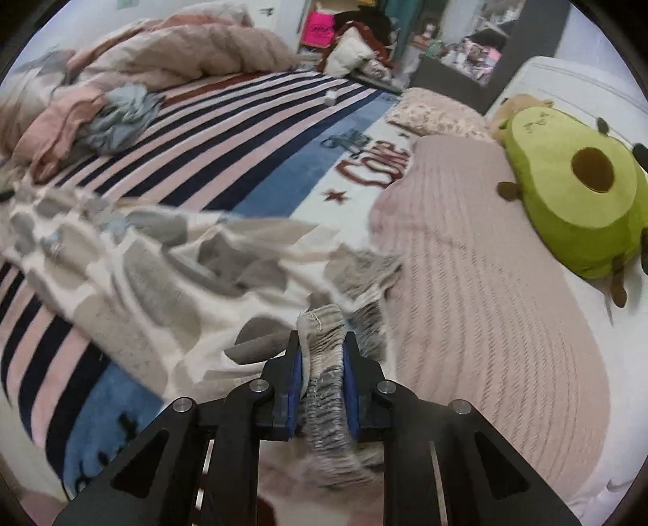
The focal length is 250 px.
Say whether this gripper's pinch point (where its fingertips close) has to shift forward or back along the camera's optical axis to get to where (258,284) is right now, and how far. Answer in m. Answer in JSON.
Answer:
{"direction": "forward", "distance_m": 0.062}

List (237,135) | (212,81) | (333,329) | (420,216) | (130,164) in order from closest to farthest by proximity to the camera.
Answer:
(333,329) < (420,216) < (130,164) < (237,135) < (212,81)

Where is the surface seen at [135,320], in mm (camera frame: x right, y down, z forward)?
(-152, 37, 166)

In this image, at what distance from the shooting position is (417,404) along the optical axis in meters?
0.069

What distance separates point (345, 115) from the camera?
22.01 inches

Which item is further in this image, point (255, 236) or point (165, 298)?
point (255, 236)

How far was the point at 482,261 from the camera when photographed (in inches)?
7.82

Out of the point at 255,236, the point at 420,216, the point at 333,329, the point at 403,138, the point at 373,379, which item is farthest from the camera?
the point at 403,138

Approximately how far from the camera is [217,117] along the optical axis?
0.436 meters

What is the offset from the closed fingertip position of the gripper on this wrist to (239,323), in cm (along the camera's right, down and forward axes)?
(-5.8, -0.2, 4.4)

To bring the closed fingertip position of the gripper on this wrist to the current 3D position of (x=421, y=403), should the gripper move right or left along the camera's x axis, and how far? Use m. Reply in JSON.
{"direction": "right", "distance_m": 0.033}

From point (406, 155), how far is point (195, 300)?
1.609 ft

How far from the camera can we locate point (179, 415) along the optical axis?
0.195 feet

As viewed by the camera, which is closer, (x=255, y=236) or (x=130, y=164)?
(x=255, y=236)

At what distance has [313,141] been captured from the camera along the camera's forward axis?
0.428m

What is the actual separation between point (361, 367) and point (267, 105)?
641mm

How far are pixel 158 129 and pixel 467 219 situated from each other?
0.573m

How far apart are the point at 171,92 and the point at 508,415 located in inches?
37.26

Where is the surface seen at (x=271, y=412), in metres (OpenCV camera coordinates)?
(-0.015, 0.043, 0.070)

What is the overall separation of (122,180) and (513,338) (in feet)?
1.624

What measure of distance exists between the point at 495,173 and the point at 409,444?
450mm

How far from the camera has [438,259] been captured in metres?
0.199

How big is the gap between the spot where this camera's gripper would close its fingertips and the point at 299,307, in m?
0.057

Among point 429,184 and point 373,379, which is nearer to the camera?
point 373,379

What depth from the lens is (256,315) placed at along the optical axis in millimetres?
175

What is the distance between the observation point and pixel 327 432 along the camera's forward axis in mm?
100

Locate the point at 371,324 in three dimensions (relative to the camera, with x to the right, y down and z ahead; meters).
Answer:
(0.031, 0.028, 0.142)
